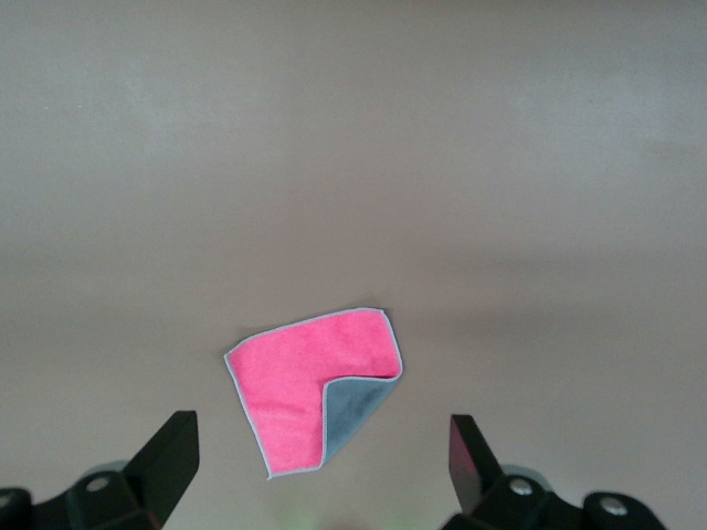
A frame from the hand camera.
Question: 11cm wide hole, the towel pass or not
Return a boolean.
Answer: False

